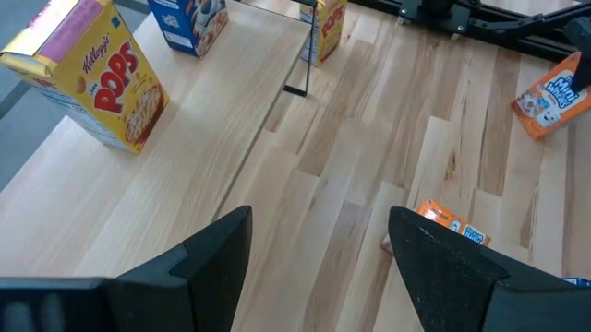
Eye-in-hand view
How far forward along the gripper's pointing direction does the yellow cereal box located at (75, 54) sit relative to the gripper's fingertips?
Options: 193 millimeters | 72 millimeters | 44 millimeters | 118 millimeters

118 millimeters

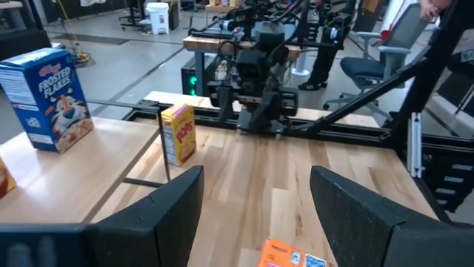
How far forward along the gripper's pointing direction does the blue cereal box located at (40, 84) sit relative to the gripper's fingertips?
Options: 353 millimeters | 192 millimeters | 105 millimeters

192 millimeters

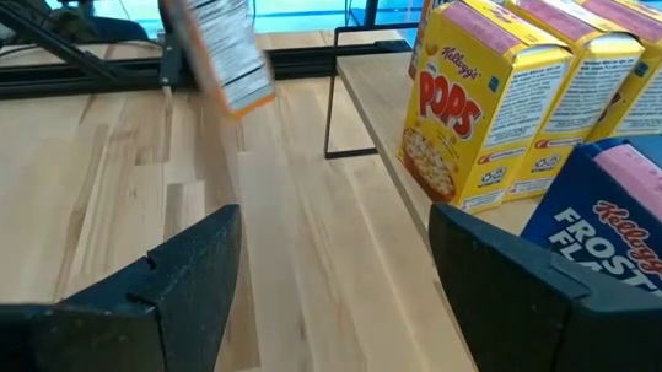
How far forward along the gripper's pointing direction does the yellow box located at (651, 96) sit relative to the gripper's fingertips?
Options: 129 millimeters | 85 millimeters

129 millimeters

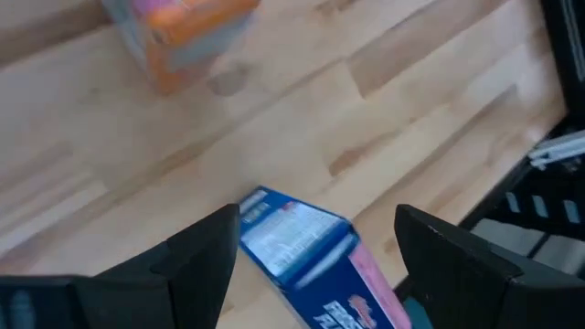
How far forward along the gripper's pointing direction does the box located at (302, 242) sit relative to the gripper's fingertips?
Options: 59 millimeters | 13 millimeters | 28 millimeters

13 millimeters

